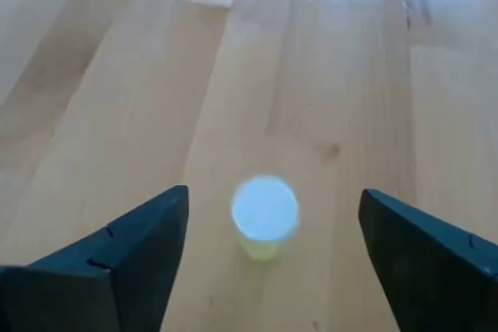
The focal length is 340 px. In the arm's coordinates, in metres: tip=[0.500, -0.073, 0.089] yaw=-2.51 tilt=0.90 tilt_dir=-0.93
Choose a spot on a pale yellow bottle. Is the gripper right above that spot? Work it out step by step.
Pale yellow bottle: at (265, 206)
Going straight down, the gripper lands at: (270, 232)
Error right in the image ≈ -0.002 m
Error up in the image ≈ 0.010 m
Image right, in the arm's axes = (cos(yaw), sin(yaw)) = (cos(-2.51), sin(-2.51)) = (-0.807, -0.590)
Image up, in the arm's axes = (-sin(yaw), cos(yaw)) = (0.590, -0.807)
Move = error right × image right + error up × image up = -0.002 × (-0.807, -0.590) + 0.010 × (0.590, -0.807) = (0.008, -0.007) m
New position = tip + move = (0.500, -0.073) + (0.008, -0.007) = (0.508, -0.080) m
Length of the move = √(0.008² + (-0.007)²) = 0.011 m
Lined up (within 0.02 m)? 0.011 < 0.02, so yes
